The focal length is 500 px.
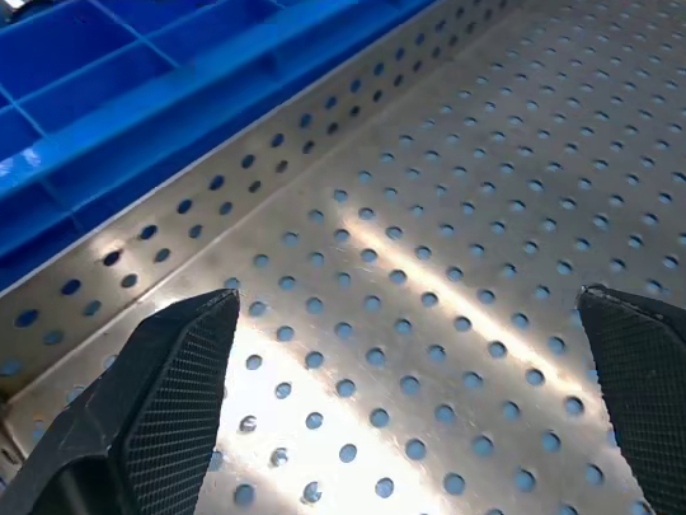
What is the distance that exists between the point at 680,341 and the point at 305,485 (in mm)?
131

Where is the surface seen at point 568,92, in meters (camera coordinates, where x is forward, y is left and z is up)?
(0.272, -0.124, 0.091)

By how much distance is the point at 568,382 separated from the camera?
18.4 cm

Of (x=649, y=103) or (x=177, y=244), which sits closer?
(x=177, y=244)

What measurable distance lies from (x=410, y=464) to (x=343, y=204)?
0.12 m

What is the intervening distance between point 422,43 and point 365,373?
6.69 inches

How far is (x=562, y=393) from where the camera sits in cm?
18.2

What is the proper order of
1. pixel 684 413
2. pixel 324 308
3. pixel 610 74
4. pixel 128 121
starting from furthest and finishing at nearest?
pixel 610 74 > pixel 324 308 > pixel 128 121 > pixel 684 413

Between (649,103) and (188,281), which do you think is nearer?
(188,281)

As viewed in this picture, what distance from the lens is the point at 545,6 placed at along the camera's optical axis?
31.7 cm

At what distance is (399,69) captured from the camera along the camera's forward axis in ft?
0.83

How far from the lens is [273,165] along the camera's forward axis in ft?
0.72

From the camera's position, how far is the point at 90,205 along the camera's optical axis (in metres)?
0.18

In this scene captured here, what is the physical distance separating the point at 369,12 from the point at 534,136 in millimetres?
103

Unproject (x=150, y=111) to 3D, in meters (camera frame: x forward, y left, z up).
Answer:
(0.172, 0.066, 0.050)

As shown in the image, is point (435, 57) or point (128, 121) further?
point (435, 57)

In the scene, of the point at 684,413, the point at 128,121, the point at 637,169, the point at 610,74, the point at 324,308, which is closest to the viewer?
the point at 684,413

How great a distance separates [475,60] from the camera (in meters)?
0.29

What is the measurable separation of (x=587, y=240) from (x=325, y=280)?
11.6cm

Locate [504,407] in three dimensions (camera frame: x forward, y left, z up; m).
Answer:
(0.180, -0.058, -0.054)

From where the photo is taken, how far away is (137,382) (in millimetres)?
66

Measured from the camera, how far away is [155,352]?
7.1 cm

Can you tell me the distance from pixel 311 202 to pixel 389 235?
0.129 feet
